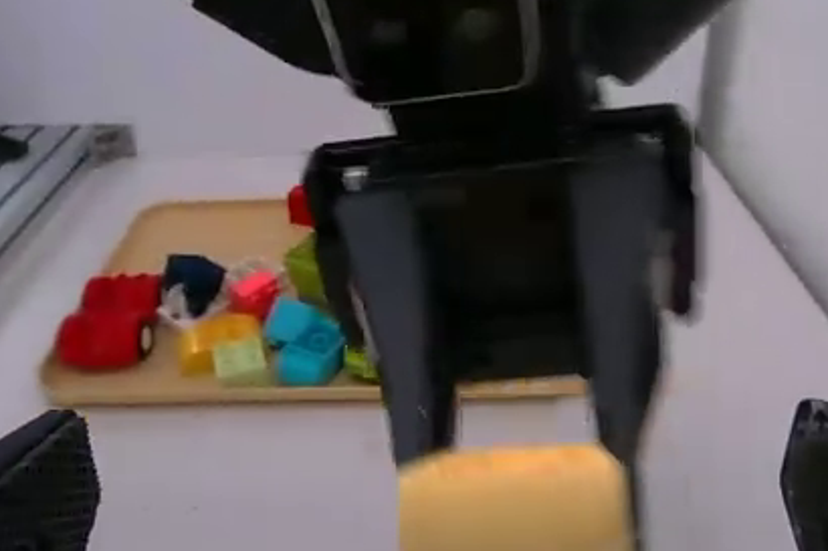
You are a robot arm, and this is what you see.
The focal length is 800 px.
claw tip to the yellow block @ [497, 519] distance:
28 mm
